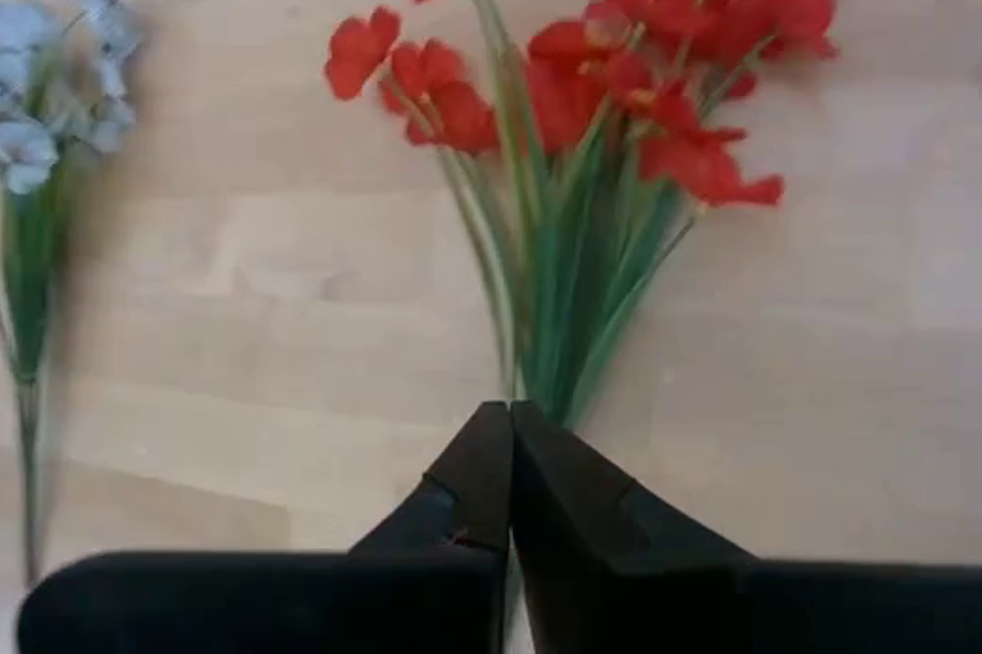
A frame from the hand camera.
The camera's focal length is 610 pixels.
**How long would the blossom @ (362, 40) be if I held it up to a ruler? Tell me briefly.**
39 mm or so.

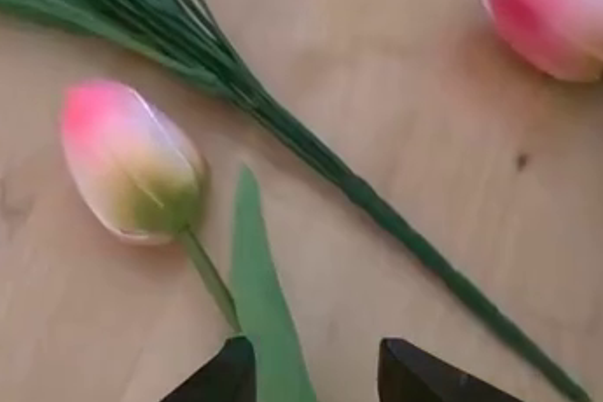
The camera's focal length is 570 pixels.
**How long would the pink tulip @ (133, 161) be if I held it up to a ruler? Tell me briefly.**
46 mm or so.

